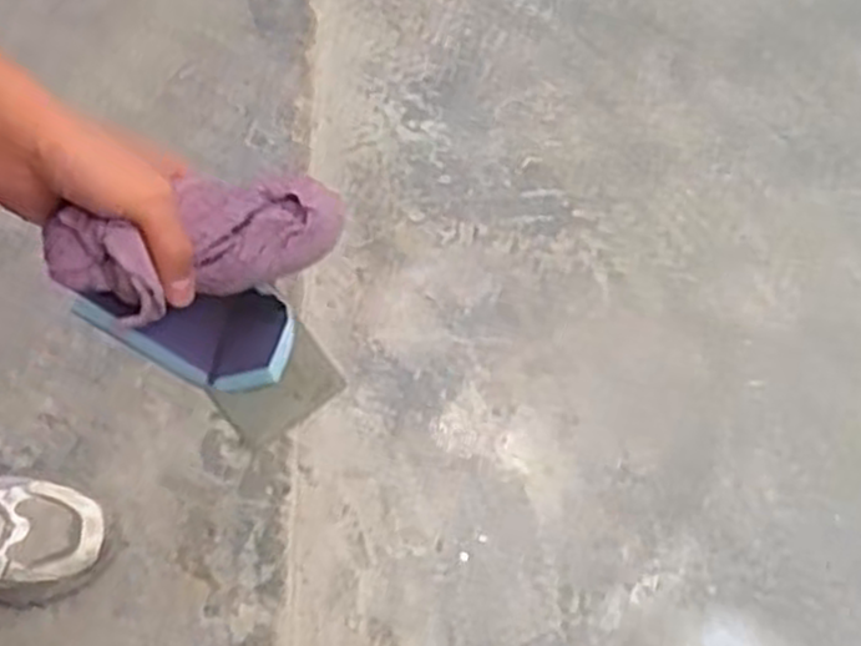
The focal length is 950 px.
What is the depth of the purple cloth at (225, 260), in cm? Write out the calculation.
Edge pixels: (51, 278), (343, 204)
Real span ≈ 15.7 cm
Span in pixels = √((343 - 51)² + (278 - 204)²) = 301 px
Depth = focal length × real span / span in pixels = 950 × 15.7 / 301 = 49.6 cm
